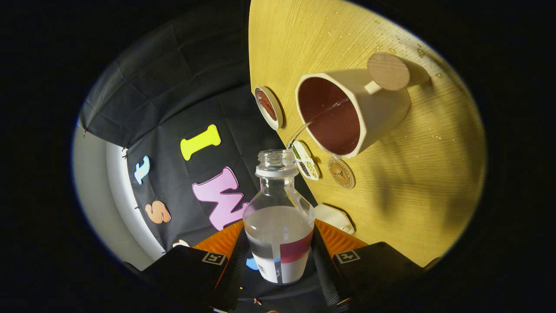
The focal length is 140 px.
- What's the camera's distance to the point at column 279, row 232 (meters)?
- Maybe 0.09 m.
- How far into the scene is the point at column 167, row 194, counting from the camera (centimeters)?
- 71 cm from the camera.
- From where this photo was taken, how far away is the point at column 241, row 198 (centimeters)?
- 75 cm from the camera.
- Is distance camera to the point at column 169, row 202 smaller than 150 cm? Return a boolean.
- true
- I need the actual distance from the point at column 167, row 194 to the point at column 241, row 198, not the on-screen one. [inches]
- About 22 in, straight-line.
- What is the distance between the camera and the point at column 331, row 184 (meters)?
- Close to 0.41 m.
